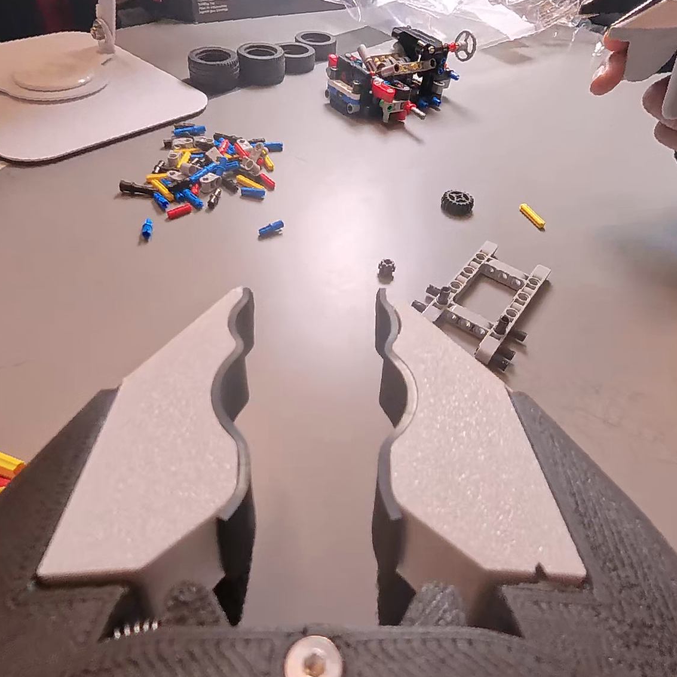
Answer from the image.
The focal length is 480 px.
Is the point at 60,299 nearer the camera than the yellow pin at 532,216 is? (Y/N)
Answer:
Y.
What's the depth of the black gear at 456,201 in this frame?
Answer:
The depth is 319 millimeters.
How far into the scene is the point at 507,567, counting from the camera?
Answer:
65 millimeters.
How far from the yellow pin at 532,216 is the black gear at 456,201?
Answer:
That's roughly 51 millimeters.
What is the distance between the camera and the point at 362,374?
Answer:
227 millimeters or so.
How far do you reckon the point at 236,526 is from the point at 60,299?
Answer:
Roughly 214 millimeters in a straight line.
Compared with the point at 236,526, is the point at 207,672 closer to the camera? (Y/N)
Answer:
Y.
